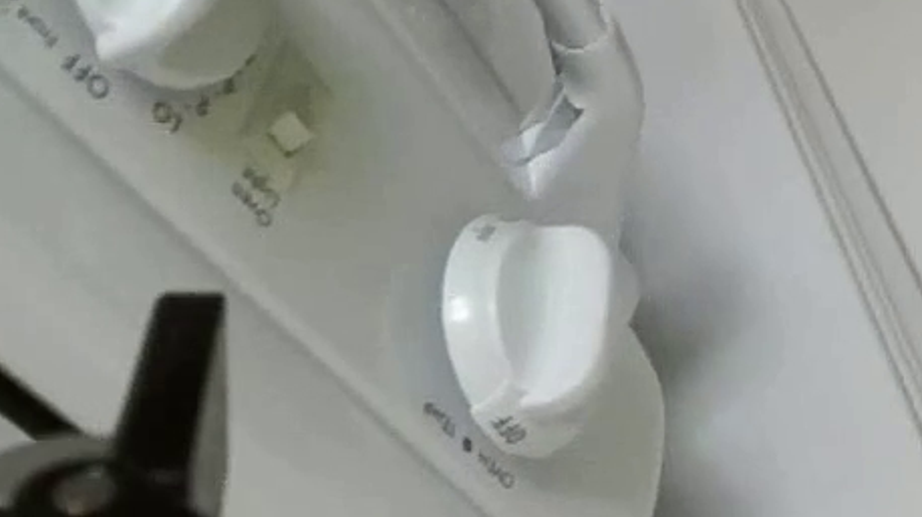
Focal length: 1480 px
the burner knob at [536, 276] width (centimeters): 4.4
